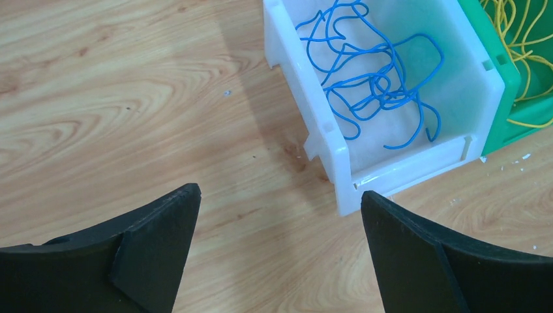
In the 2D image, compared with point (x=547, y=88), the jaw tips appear lower.
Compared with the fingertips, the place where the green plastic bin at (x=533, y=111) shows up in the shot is higher.
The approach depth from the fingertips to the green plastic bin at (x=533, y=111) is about 8 centimeters.
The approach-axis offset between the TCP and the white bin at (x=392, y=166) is 4 centimeters.
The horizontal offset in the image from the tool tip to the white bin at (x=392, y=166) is 8 centimeters to the right.
